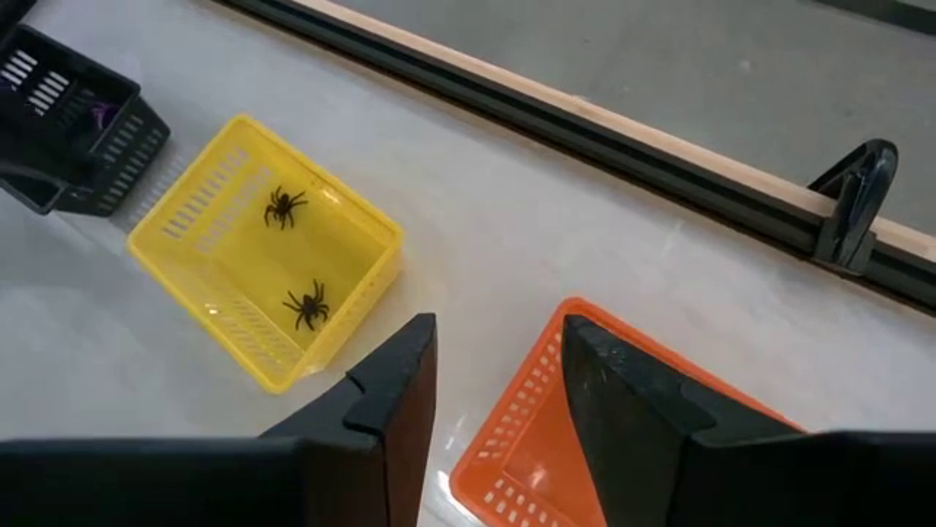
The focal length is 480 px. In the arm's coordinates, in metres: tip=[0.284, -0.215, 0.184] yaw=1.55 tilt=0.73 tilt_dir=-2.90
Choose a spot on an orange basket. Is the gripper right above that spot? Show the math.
Orange basket: pixel (521, 477)
Spot straight below the gripper: (558, 399)
Gap right in the image ≈ -0.022 m
Gap up in the image ≈ -0.042 m
Image right, in the arm's axes = (cos(yaw), sin(yaw)) = (cos(1.55), sin(1.55)) = (0.021, 1.000)
Image up, in the arm's axes = (-sin(yaw), cos(yaw)) = (-1.000, 0.021)
Move = gap right × image right + gap up × image up = -0.022 × (0.021, 1.000) + (-0.042) × (-1.000, 0.021) = (0.042, -0.023) m
New position = tip + move = (0.284, -0.215) + (0.042, -0.023) = (0.326, -0.238) m
Length of the move = √(0.042² + (-0.023)²) = 0.048 m
Lined up (within 0.02 m)? 0.048 ≥ 0.02, so no
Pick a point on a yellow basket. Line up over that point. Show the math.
Yellow basket: pixel (228, 262)
Spot straight below the gripper: (558, 399)
Gap right in the image ≈ -0.225 m
Gap up in the image ≈ 0.095 m
Image right, in the arm's axes = (cos(yaw), sin(yaw)) = (cos(1.55), sin(1.55)) = (0.021, 1.000)
Image up, in the arm's axes = (-sin(yaw), cos(yaw)) = (-1.000, 0.021)
Move = gap right × image right + gap up × image up = -0.225 × (0.021, 1.000) + 0.095 × (-1.000, 0.021) = (-0.100, -0.223) m
New position = tip + move = (0.284, -0.215) + (-0.100, -0.223) = (0.184, -0.438) m
Length of the move = √((-0.100)² + (-0.223)²) = 0.244 m
Already lined up (within 0.02 m)? 0.244 ≥ 0.02, so no
